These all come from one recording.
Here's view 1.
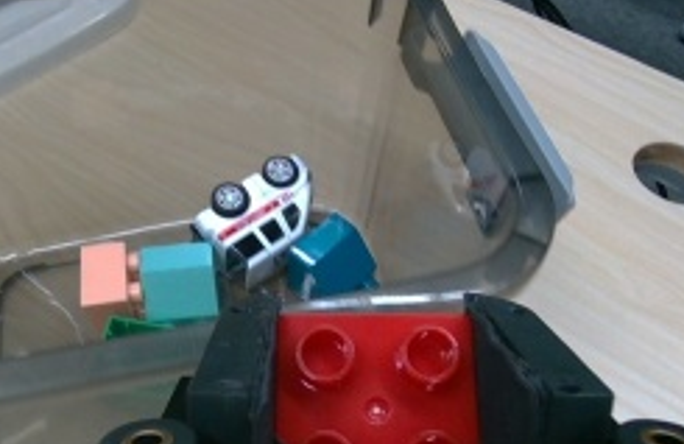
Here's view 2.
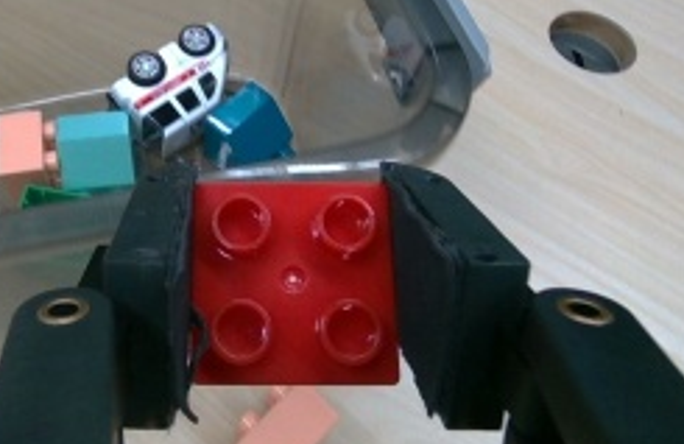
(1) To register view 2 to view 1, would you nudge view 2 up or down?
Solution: down
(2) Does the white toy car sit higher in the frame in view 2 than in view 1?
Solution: yes
